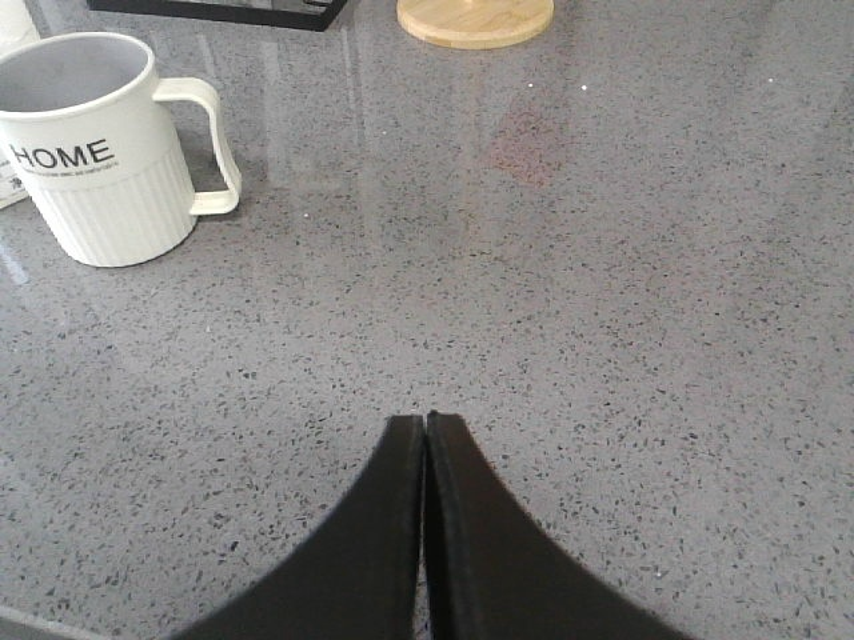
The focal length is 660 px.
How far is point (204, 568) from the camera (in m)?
0.244
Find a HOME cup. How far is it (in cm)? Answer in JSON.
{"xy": [90, 143], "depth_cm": 30.4}
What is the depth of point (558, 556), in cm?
7.2
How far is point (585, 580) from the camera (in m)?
0.067
